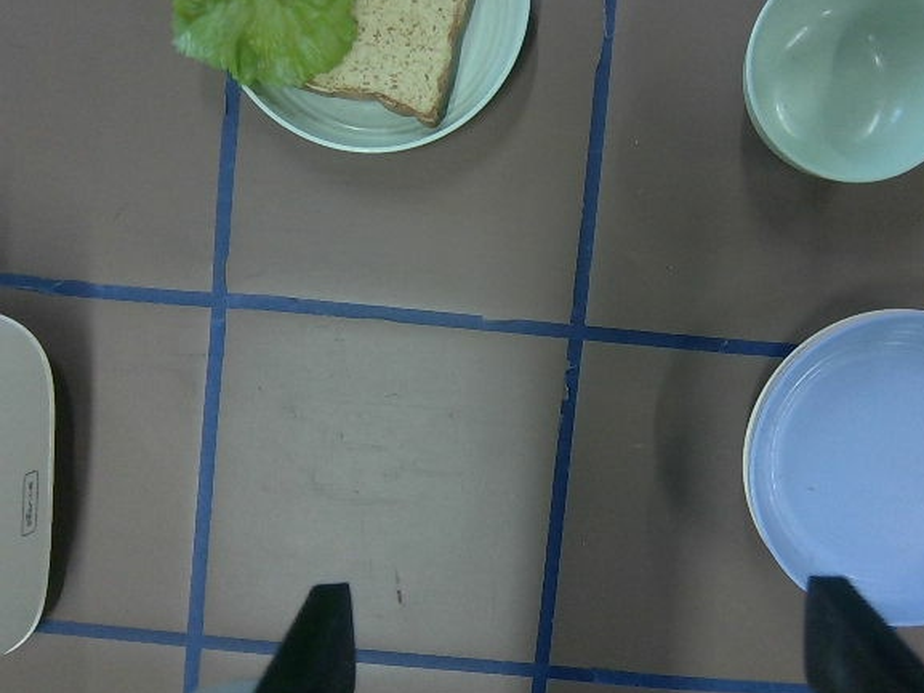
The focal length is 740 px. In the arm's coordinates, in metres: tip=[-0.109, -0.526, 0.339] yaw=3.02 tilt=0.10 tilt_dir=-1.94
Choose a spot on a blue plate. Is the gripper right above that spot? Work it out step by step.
Blue plate: pixel (884, 447)
Spot straight below the gripper: (527, 405)
Error right in the image ≈ 0.243 m
Error up in the image ≈ -0.034 m
Image right, in the arm's axes = (cos(yaw), sin(yaw)) = (cos(3.02), sin(3.02)) = (-0.993, 0.121)
Image up, in the arm's axes = (-sin(yaw), cos(yaw)) = (-0.121, -0.993)
Move = error right × image right + error up × image up = 0.243 × (-0.993, 0.121) + (-0.034) × (-0.121, -0.993) = (-0.237, 0.063) m
New position = tip + move = (-0.109, -0.526) + (-0.237, 0.063) = (-0.346, -0.463) m
Length of the move = √((-0.237)² + 0.063²) = 0.245 m
Lined up (within 0.02 m)? 0.245 ≥ 0.02, so no
